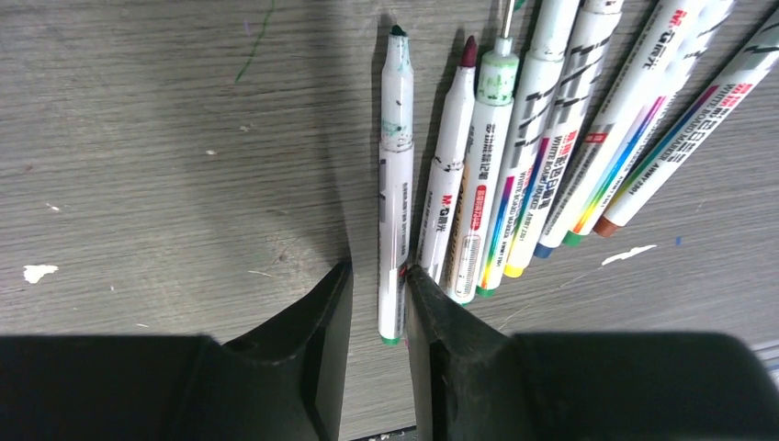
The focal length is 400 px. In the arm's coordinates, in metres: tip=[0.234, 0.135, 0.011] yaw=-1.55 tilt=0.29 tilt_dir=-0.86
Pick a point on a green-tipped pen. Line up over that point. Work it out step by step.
Green-tipped pen: at (395, 184)
Where the gripper would land: (376, 273)
Error right in the image ≈ 0.005 m
Error up in the image ≈ 0.045 m
Image right, in the arm's axes = (cos(yaw), sin(yaw)) = (cos(-1.55), sin(-1.55)) = (0.021, -1.000)
Image up, in the arm's axes = (-sin(yaw), cos(yaw)) = (1.000, 0.021)
Move = error right × image right + error up × image up = 0.005 × (0.021, -1.000) + 0.045 × (1.000, 0.021) = (0.045, -0.004) m
Target = tip + move = (0.234, 0.135) + (0.045, -0.004) = (0.279, 0.131) m
Length of the move = √(0.045² + (-0.004)²) = 0.045 m
Lined up already (within 0.02 m)? 0.045 ≥ 0.02, so no
